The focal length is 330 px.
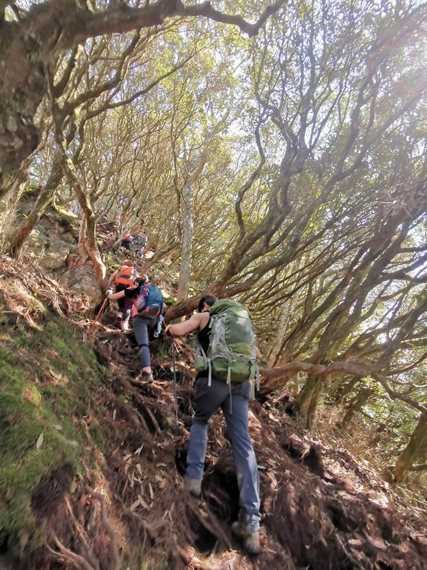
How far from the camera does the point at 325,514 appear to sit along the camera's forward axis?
403 cm

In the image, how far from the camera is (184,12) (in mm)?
3250

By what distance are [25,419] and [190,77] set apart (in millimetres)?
8680

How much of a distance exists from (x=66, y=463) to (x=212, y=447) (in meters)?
2.22

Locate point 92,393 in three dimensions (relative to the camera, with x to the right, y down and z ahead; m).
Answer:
(-1.30, 1.18, 3.60)

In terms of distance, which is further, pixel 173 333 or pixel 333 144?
pixel 333 144

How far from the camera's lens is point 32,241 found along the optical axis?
9.09 m

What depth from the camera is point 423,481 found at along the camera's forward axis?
9.15 metres

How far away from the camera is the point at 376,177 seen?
22.2ft

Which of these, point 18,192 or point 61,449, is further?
point 18,192

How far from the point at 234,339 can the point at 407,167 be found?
18.2 feet

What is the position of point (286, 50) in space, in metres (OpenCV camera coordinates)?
(1.34, -4.30, 6.12)

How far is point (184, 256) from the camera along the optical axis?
7.16 m

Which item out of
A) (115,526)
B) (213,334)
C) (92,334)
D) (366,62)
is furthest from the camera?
(366,62)

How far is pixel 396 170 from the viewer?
656 cm

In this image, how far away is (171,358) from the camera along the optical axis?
18.8 ft

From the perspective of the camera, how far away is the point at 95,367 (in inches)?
161

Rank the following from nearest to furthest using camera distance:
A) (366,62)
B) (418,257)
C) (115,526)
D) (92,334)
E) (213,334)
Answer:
(115,526) → (213,334) → (92,334) → (366,62) → (418,257)

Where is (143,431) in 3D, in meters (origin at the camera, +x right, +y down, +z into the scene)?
(-0.78, 1.62, 3.67)

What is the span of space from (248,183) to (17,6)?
4.26 meters

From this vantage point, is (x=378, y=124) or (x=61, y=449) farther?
(x=378, y=124)

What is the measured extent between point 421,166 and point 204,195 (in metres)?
8.03

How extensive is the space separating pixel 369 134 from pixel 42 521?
745 centimetres
